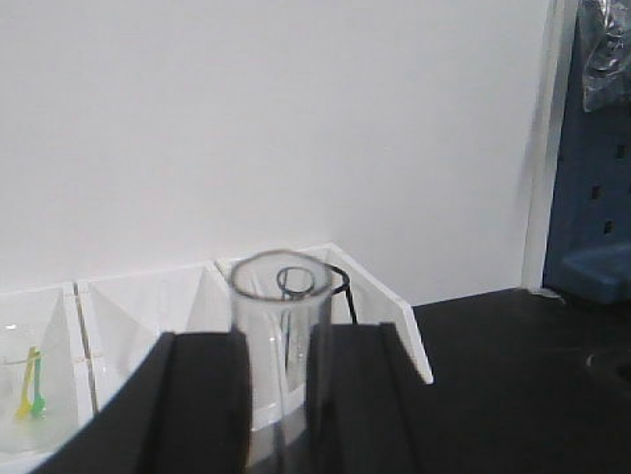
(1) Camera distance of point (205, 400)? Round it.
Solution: Approximately 9 cm.
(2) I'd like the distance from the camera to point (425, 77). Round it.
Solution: Approximately 81 cm.
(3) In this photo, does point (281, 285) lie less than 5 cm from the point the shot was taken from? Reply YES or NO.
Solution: NO.
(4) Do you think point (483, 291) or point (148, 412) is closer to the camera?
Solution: Point (148, 412).
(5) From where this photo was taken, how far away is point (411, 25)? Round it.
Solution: Approximately 78 cm.
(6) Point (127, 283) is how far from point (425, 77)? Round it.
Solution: Approximately 44 cm.
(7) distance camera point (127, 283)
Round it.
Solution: Approximately 73 cm.
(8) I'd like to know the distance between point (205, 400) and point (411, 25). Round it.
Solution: Approximately 75 cm.
